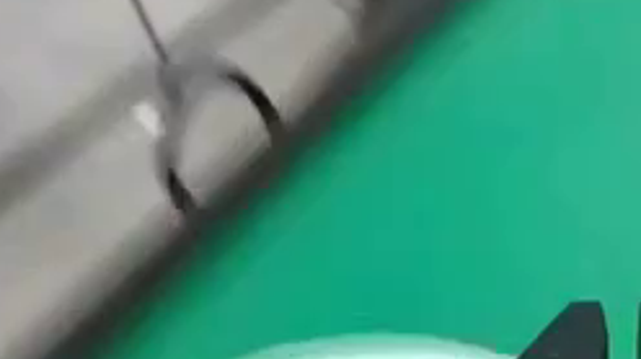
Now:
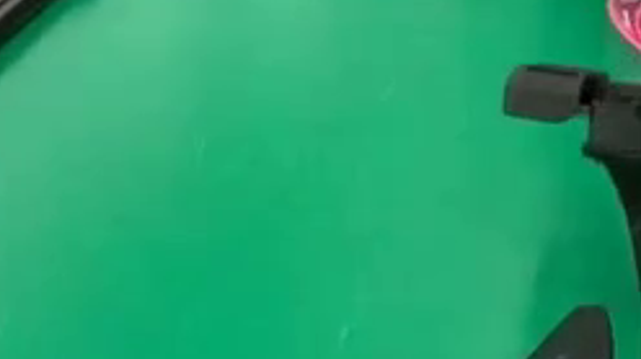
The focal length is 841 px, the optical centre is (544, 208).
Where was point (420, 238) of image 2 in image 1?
out of view
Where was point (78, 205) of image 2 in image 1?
[599, 128]
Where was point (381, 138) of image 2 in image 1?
out of view
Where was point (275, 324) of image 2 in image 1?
out of view
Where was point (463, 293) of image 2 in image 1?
out of view
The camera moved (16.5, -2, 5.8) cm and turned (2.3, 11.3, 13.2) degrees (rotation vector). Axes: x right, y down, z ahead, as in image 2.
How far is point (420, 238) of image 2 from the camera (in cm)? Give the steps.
Same point in image 1: out of view, so can't triangulate
Depth by eye: about 40.2 cm
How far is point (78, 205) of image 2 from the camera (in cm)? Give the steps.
Same point in image 1: (599, 128)
Lens distortion: small
Corrected for the turn = (599, 128) rotated by (-2.3, -11.3, -13.2) degrees = (418, 170)
Shift in x = 418 - 78 = 340 px
Pixels from centre = 418 - 544 = -126 px
Depth = (focal length * move right - pixels from centre * move ahead) / shift = (841 * 16.5 - (-126) * 5.8) / 340 = (13876.5 - (-730.8)) / 340 = 14607.3 / 340 = 43.0 cm
